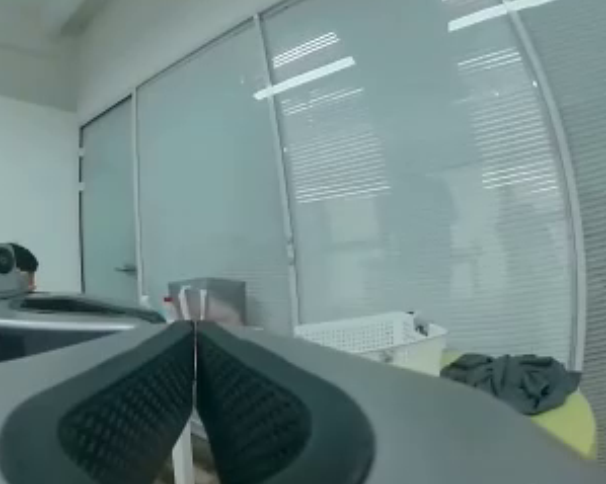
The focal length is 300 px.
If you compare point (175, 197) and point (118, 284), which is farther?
point (118, 284)

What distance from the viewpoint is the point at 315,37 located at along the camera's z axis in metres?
1.282

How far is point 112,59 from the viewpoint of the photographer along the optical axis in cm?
189.6

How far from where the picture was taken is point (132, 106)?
5.973 feet

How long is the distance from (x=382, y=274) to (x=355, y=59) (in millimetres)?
902

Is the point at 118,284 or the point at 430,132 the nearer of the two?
the point at 430,132

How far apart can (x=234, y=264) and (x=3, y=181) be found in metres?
2.004

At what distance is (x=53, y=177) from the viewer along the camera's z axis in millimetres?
2007

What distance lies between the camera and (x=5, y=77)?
1.495 metres

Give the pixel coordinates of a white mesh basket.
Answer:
[382, 339]

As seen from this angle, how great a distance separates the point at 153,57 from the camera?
1.692 meters

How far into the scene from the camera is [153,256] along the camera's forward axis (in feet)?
5.957

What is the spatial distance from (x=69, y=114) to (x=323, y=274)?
263.6 cm

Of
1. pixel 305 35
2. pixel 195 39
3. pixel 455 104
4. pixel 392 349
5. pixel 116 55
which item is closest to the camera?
pixel 392 349

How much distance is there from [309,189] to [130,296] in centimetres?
147.9

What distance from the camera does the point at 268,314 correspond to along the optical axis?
1.507m

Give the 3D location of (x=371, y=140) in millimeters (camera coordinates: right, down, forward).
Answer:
(295, -400, 1257)

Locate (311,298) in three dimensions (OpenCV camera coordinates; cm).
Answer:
(3.9, 25.0, 142.7)
